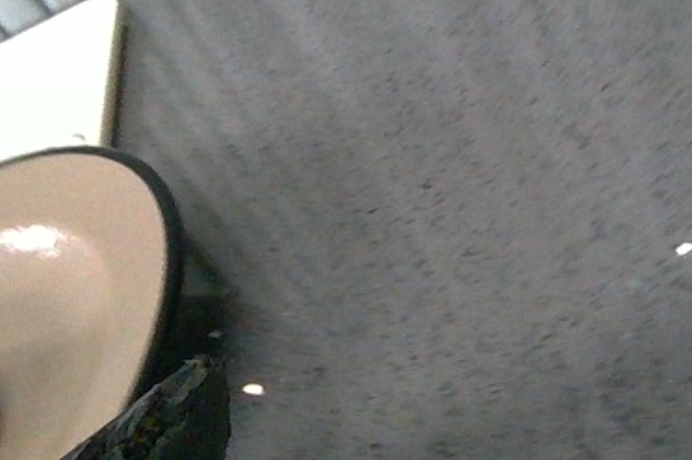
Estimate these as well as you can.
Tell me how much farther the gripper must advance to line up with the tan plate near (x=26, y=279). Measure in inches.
approximately 5.8 inches
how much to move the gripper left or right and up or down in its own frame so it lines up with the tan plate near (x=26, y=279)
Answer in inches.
6.5 inches left, 3.4 inches down
